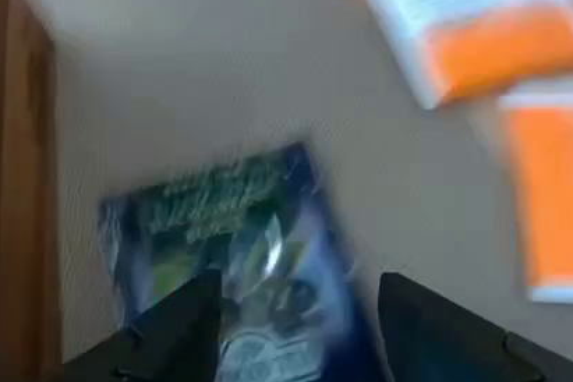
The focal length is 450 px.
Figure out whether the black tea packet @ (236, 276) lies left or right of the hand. left
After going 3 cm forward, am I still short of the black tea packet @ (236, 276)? no
